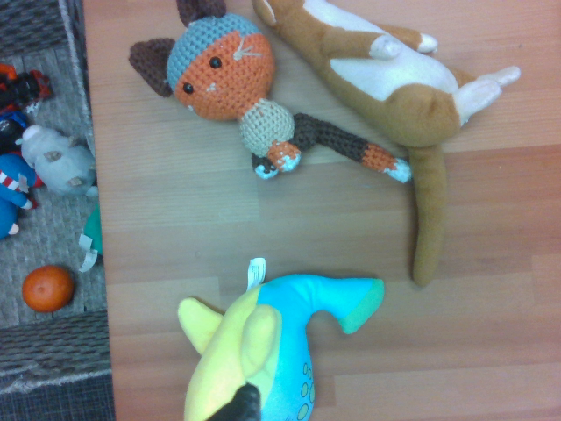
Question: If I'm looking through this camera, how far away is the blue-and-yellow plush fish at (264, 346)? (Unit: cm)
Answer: about 35.4 centimeters

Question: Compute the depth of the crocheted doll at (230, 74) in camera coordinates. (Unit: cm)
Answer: about 38.4 centimeters

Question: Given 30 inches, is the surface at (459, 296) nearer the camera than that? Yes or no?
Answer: yes

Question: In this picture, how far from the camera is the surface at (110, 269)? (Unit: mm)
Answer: about 441 millimeters

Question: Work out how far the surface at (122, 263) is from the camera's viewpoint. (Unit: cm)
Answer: about 44.0 centimeters

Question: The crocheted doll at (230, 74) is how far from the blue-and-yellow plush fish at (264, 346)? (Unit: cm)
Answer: about 19.3 centimeters

